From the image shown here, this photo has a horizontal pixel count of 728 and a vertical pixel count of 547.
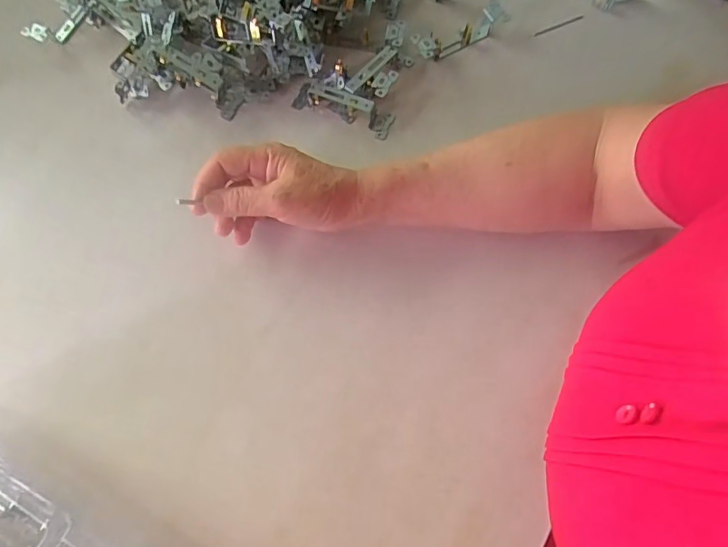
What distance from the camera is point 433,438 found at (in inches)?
15.64

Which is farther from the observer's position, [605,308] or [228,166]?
[228,166]

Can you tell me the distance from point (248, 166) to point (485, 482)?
325 millimetres

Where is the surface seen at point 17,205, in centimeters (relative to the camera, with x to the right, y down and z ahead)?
(-33.9, -6.6, 47.7)

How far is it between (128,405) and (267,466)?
13.2 cm

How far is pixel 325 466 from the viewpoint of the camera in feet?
1.278

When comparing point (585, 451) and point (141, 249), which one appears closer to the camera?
point (585, 451)

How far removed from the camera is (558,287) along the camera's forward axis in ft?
1.432

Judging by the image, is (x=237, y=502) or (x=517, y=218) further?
(x=517, y=218)

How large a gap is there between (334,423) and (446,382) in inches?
4.02

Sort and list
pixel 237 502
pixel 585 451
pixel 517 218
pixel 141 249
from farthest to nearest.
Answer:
pixel 141 249 > pixel 517 218 > pixel 237 502 > pixel 585 451

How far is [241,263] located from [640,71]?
47.3 cm

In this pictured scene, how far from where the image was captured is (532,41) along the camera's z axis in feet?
1.743

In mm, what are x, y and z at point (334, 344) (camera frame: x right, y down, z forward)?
(-27, 64, 426)

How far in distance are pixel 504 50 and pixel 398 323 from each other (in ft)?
1.068

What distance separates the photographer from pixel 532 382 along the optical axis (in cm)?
40.5

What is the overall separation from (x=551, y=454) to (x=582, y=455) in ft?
0.102

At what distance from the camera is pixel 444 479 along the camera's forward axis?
38.6 centimetres

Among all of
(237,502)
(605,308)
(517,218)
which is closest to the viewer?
(605,308)

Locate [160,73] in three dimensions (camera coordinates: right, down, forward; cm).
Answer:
(-20.6, -20.2, 49.7)

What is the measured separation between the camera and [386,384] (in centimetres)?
41.2

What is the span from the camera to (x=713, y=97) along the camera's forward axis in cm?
32.3

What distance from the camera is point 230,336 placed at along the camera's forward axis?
0.431 meters
